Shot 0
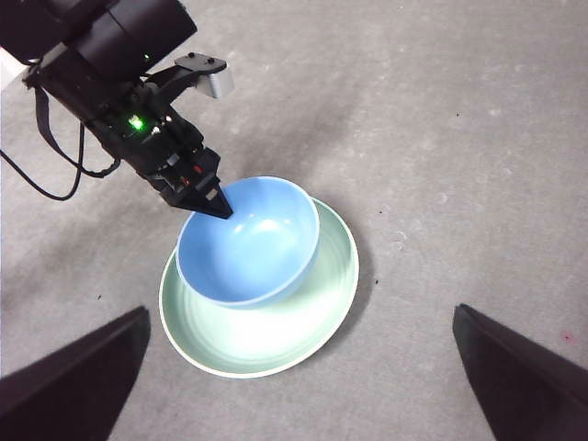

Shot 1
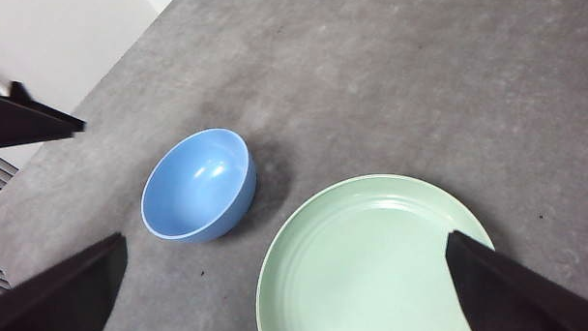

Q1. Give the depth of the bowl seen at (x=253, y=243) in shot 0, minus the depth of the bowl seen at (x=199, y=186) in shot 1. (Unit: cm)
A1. -9.8 cm.

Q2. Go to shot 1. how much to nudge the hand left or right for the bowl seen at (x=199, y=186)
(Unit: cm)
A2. Left: 10.4 cm.

